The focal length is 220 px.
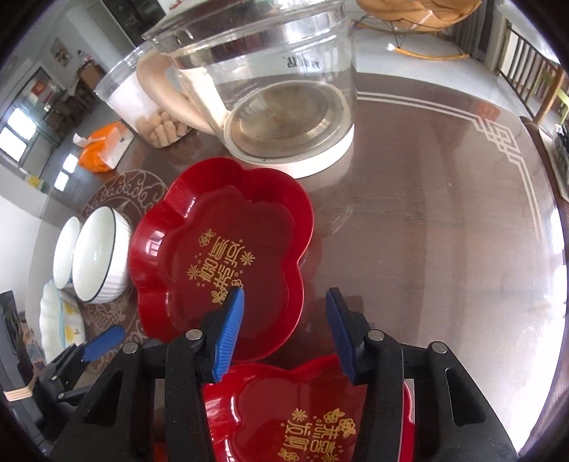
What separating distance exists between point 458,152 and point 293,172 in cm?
19.2

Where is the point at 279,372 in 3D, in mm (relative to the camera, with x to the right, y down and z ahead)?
(-4, 104, 139)

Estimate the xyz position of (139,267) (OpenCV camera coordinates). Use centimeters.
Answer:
(-14.0, 3.5, 18.0)

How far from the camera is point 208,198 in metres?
0.212

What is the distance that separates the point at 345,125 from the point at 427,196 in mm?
103

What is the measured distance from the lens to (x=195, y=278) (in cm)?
19.1

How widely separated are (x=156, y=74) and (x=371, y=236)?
0.878 feet

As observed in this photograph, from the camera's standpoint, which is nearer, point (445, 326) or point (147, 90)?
point (445, 326)

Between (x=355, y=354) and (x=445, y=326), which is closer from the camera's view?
(x=355, y=354)

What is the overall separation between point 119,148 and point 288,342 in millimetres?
432

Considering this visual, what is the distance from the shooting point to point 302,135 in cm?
19.2

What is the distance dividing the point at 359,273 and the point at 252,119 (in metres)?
0.179

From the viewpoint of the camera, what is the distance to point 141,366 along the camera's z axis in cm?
5.8

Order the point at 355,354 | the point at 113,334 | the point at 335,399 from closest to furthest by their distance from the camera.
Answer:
the point at 355,354, the point at 335,399, the point at 113,334

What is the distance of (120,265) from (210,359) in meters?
0.176

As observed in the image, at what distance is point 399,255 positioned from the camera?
0.165 metres

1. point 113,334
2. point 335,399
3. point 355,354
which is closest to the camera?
point 355,354

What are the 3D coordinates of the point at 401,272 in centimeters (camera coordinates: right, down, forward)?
(9.5, 3.3, 16.0)

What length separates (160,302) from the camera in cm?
17.7

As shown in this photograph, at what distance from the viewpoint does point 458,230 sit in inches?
6.19

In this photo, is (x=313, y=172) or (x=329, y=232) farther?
(x=313, y=172)

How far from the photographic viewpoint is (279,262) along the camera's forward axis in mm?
178

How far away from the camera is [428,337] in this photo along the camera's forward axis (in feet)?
0.443
